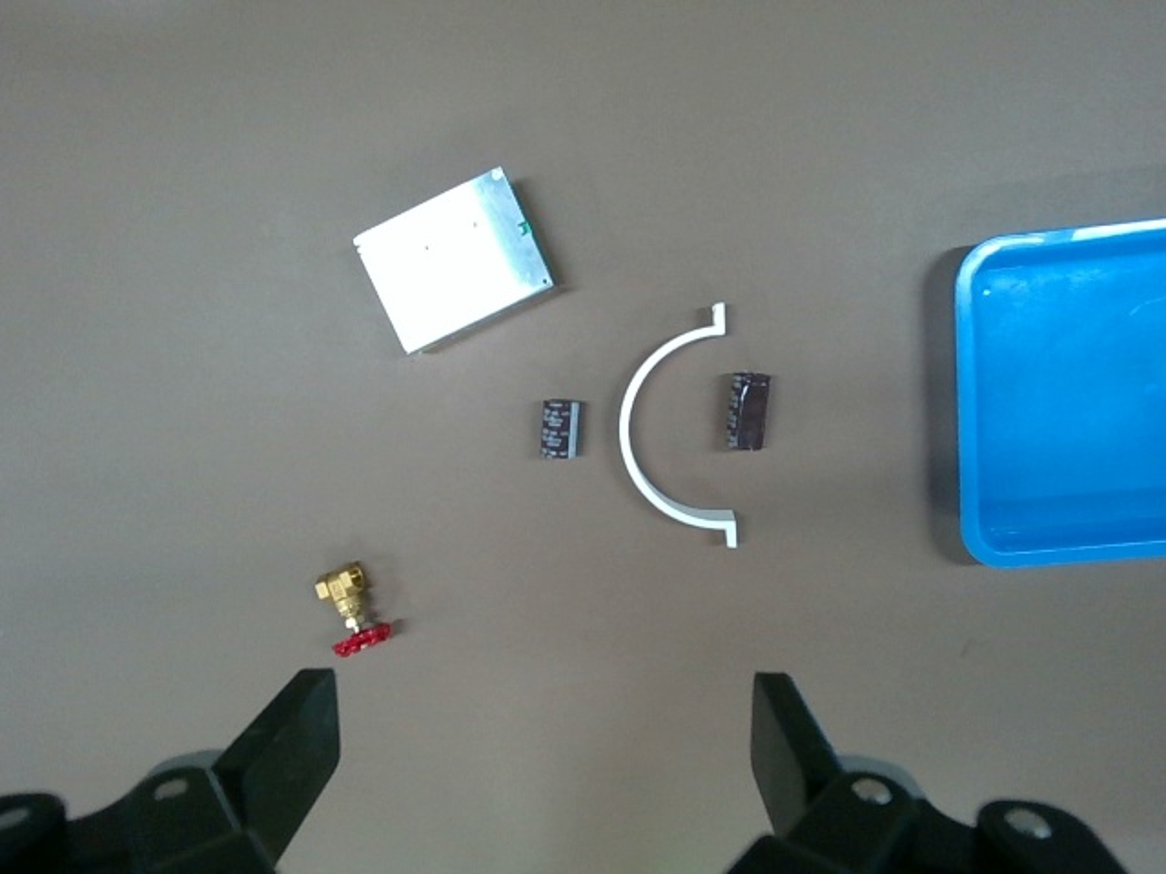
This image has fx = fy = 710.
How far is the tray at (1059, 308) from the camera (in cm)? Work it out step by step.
Real size ≈ 26.0 cm
Edge pixels: (1060, 230), (1060, 561)
Apparent size = 561 − 230 = 331 px
Depth = focal length × real size / apparent size = 710 × 26.0 / 331 = 55.8 cm
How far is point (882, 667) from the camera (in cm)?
61.9
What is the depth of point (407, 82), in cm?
56.7
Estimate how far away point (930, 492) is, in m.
0.593
